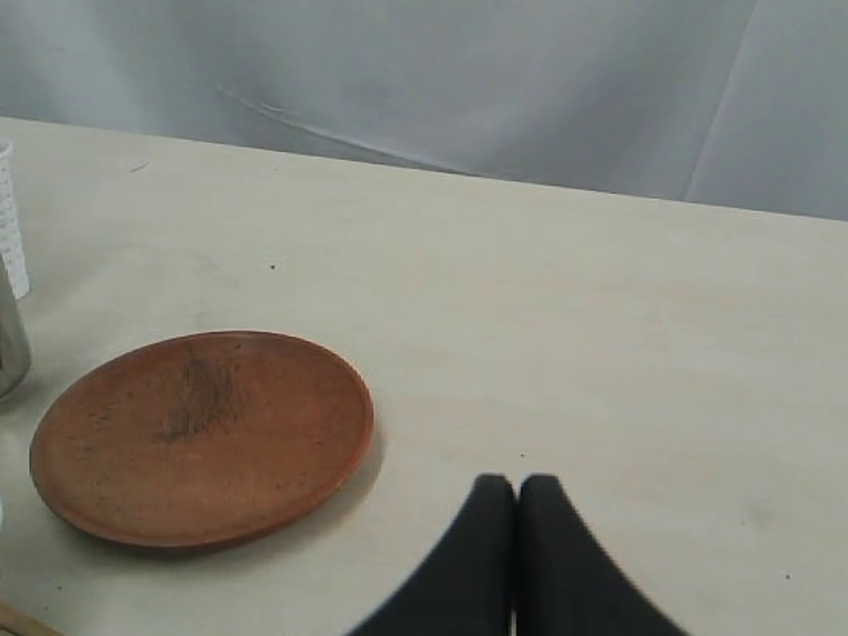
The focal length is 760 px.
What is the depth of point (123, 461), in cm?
35.7
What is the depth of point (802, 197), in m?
0.881
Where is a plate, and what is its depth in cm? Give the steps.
Pixel: (202, 439)
Edges: (33, 439), (369, 439)
Apparent span = 369 - 33 = 336 px
Actual span ≈ 15.2 cm
Depth = focal length × actual span / apparent span = 760 × 15.2 / 336 = 34.4 cm
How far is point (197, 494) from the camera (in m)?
0.347
